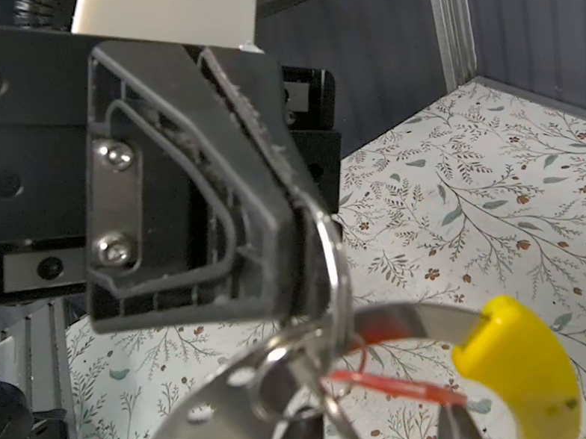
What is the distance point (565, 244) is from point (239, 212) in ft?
1.710

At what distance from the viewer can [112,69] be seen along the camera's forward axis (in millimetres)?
117

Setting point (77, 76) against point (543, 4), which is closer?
point (77, 76)

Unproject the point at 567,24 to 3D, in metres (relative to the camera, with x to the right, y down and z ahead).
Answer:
(0.396, -0.264, 0.645)

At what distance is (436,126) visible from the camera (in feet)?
2.536

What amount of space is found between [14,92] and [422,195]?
585 mm

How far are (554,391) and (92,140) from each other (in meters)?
0.112

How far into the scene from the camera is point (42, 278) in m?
0.150

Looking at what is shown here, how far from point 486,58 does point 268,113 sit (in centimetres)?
86.5

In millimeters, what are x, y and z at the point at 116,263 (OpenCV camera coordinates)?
(-40, 9, 130)

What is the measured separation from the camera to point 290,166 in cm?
8.6

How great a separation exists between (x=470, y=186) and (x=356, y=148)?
28.4 centimetres

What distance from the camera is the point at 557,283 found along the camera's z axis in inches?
18.92

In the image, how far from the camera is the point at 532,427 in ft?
0.313

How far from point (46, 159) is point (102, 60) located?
0.030m

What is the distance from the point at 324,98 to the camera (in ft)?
0.548

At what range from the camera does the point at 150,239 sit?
0.126m

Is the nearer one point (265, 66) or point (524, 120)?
point (265, 66)

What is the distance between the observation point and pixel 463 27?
84.2 cm

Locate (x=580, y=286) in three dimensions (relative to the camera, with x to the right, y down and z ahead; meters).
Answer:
(0.284, 0.063, 0.468)
